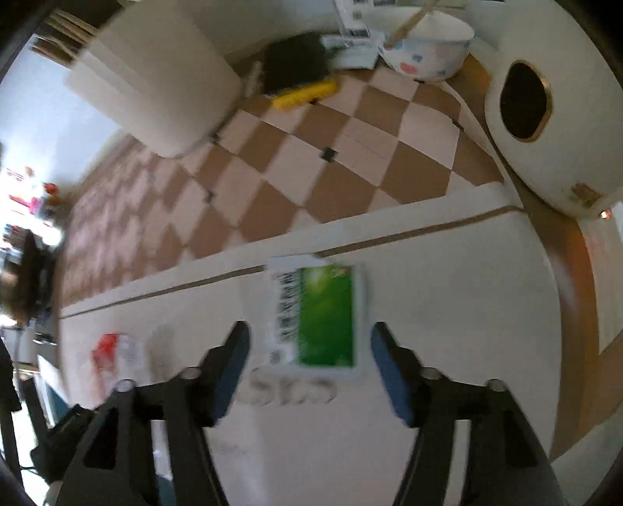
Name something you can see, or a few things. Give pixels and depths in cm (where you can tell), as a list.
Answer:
- white bucket (428,51)
- checkered brown floor (304,164): 19.9 cm

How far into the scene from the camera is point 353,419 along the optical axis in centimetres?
13.4

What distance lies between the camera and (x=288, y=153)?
20.8 centimetres

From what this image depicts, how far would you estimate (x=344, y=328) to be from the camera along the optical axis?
0.15 metres

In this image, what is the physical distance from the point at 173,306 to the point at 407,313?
210mm

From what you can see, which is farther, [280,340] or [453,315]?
[280,340]

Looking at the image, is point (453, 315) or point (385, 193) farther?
point (385, 193)

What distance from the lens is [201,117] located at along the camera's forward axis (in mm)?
238

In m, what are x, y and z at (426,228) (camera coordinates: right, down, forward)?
(0.078, -0.023, 0.150)

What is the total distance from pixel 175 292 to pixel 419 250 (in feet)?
0.72

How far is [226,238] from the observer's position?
0.677 feet

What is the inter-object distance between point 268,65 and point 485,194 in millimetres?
298

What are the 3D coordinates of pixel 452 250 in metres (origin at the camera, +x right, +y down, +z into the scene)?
(0.091, -0.008, 0.137)

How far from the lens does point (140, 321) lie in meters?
0.22

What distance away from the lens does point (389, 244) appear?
0.15 metres

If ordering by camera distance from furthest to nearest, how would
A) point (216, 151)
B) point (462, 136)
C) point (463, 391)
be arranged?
point (216, 151), point (462, 136), point (463, 391)

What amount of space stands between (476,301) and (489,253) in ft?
0.11

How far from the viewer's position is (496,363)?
112mm
